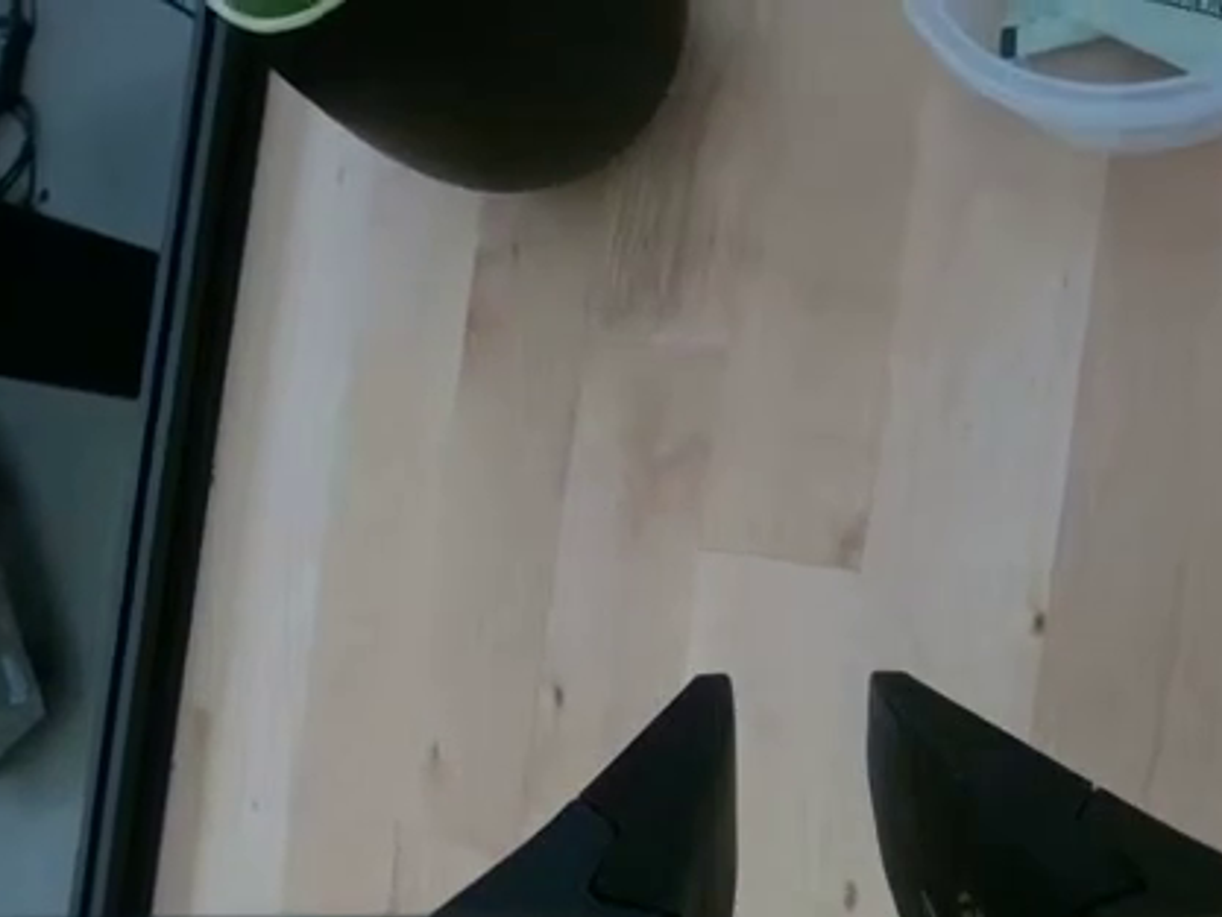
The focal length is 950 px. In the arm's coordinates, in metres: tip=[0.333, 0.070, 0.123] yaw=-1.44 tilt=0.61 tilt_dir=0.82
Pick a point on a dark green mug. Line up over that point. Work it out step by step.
Dark green mug: pixel (499, 89)
Where the gripper would land: (971, 668)
Error right in the image ≈ -0.093 m
Error up in the image ≈ 0.135 m
Image right, in the arm's axes = (cos(yaw), sin(yaw)) = (cos(-1.44), sin(-1.44)) = (0.130, -0.991)
Image up, in the arm's axes = (-sin(yaw), cos(yaw)) = (0.991, 0.130)
Move = error right * image right + error up * image up = -0.093 * (0.130, -0.991) + 0.135 * (0.991, 0.130) = (0.122, 0.110) m
New position = tip + move = (0.333, 0.070) + (0.122, 0.110) = (0.455, 0.180) m
Distance to move = sqrt(0.122^2 + 0.110^2) = 0.164 m
Lined up already (within 0.02 m)? 0.164 >= 0.02, so no
